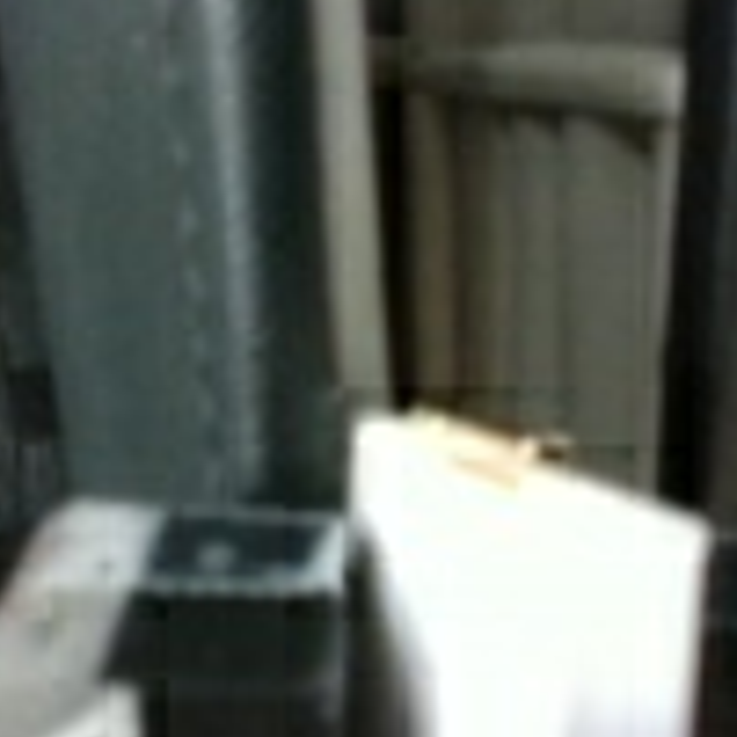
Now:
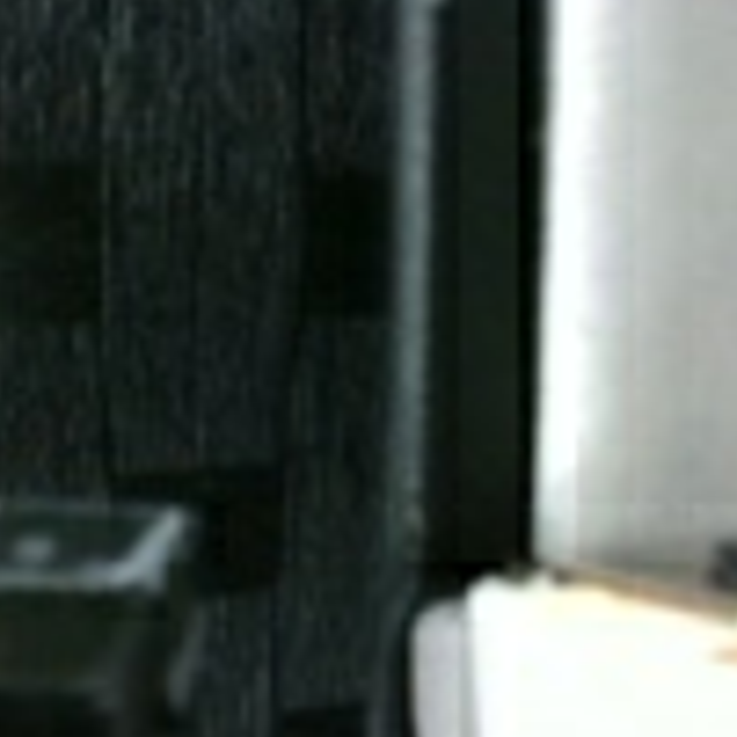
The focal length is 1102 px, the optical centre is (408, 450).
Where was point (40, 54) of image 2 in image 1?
out of view
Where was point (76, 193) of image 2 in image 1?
out of view
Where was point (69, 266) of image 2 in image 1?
out of view
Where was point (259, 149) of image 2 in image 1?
out of view
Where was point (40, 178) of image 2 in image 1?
out of view
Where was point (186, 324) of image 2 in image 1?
out of view
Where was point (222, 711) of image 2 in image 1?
out of view
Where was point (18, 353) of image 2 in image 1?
out of view
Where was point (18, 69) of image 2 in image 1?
out of view
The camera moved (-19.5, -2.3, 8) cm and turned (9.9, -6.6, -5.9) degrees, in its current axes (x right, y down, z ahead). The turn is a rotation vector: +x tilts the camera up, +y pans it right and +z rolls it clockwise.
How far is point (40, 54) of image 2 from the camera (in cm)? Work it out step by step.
Match in image 1: out of view, so can't triangulate
Depth ≈ 18.8 cm
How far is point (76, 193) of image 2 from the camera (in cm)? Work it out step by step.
Match in image 1: out of view, so can't triangulate
Depth ≈ 19.5 cm
